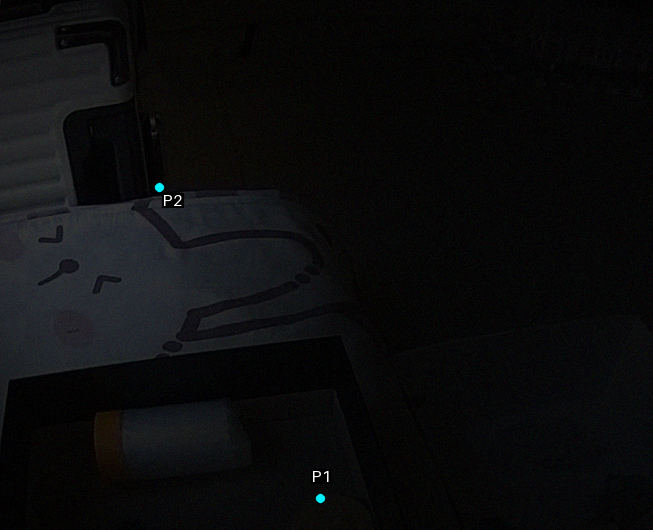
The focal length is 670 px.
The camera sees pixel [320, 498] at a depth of 345 mm.
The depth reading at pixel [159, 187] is 657 mm.
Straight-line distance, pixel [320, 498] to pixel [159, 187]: 407 mm.
